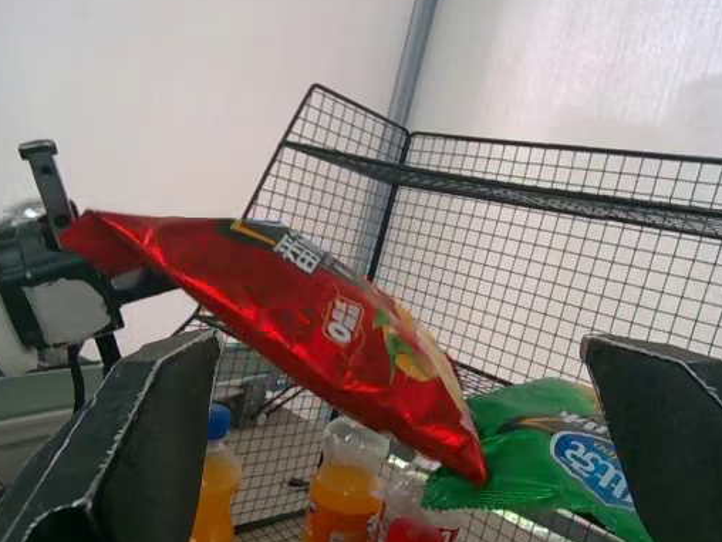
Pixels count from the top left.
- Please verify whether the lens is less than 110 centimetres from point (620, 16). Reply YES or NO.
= YES
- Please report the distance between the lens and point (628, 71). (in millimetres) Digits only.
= 702
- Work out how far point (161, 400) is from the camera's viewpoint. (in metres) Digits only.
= 0.074
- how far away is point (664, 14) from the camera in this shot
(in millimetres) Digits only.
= 682
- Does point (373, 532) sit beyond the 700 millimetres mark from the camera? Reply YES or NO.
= NO
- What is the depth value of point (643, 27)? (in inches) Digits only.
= 27.4
